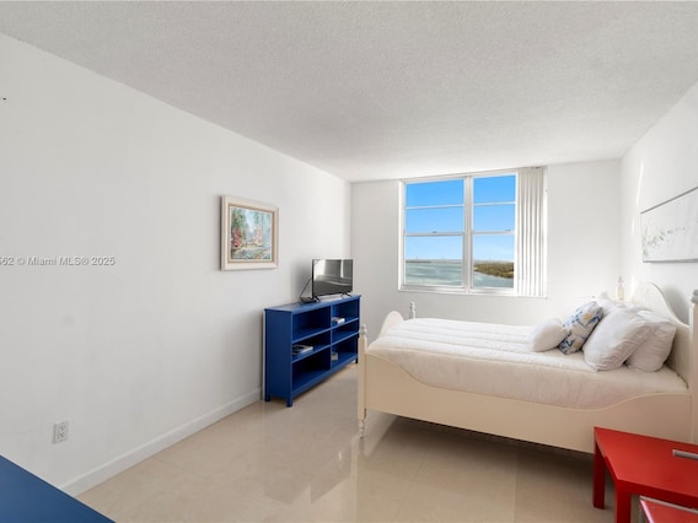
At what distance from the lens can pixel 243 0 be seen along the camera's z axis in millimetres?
1626

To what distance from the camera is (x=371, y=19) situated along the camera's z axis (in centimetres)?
172

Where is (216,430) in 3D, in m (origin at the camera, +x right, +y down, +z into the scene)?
(-1.03, 1.31, 2.95)

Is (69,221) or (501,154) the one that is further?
(501,154)

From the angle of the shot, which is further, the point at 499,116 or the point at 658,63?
the point at 499,116

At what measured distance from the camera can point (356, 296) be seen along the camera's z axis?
4.73 metres

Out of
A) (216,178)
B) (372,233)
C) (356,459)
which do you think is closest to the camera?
(356,459)

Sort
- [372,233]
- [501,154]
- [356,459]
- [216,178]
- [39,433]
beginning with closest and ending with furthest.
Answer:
[39,433], [356,459], [216,178], [501,154], [372,233]

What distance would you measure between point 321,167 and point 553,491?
145 inches

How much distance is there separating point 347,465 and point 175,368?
4.58ft

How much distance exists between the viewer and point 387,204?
5202 mm

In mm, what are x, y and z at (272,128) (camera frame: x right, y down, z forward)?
(-635, -1101, 3143)

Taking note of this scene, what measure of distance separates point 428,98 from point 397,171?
2.08m

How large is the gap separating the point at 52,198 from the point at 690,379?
3570 millimetres

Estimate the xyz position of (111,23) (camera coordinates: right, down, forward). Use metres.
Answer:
(-1.11, -1.11, 1.78)

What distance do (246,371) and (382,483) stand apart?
165 cm

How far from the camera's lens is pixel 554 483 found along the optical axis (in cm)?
230

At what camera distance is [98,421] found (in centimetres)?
228

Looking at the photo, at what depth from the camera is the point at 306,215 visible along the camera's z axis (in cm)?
436

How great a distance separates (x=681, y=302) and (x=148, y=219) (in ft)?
11.6

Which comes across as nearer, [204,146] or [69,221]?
[69,221]

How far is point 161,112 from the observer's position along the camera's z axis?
8.65 feet

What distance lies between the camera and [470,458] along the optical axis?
2.59 m
